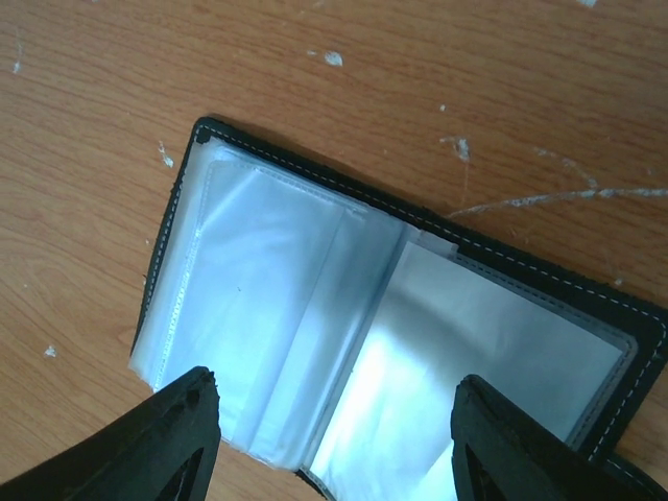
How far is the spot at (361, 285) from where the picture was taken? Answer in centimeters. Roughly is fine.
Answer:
around 12 centimeters
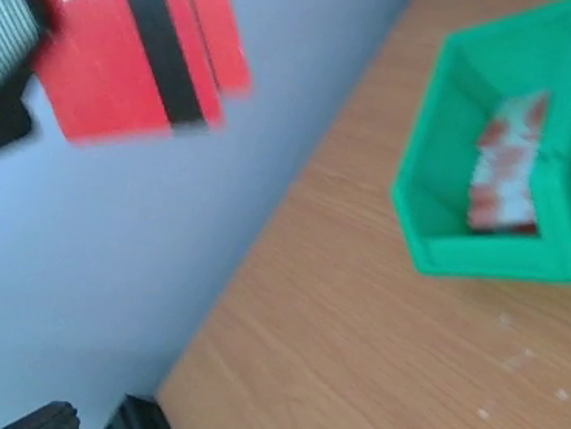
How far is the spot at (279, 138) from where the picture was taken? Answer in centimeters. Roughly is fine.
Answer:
around 74 centimeters
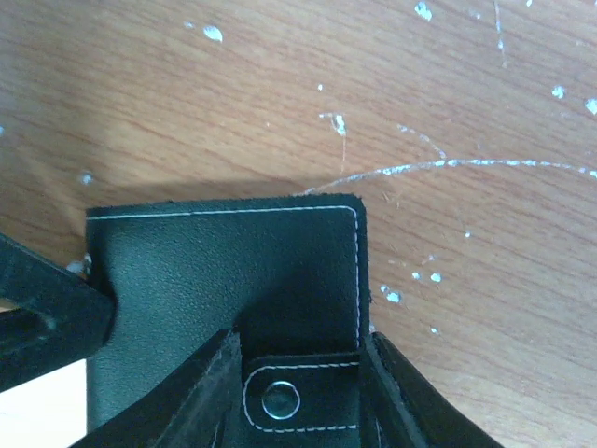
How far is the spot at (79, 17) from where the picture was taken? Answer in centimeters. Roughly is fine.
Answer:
around 11 centimeters
